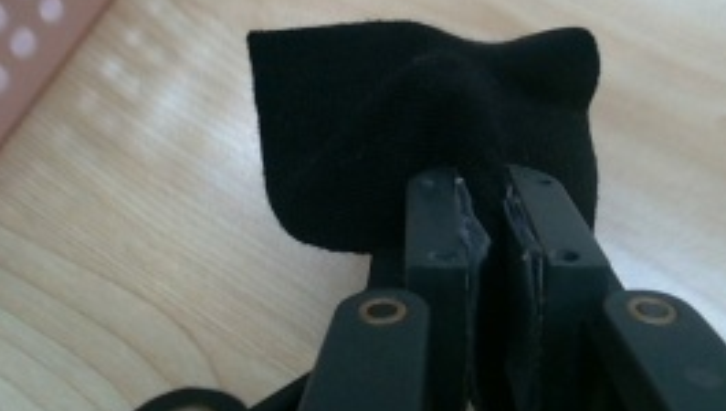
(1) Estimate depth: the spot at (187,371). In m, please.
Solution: Roughly 0.196 m.
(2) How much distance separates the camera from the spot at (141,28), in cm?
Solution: Approximately 23.1 cm.
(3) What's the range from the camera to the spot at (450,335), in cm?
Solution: About 7.9 cm from the camera.
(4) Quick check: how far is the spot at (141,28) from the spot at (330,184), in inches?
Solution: Just about 5.5 in.
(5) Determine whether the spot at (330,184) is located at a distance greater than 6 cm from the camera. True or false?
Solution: true
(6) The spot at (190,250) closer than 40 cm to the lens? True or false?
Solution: true
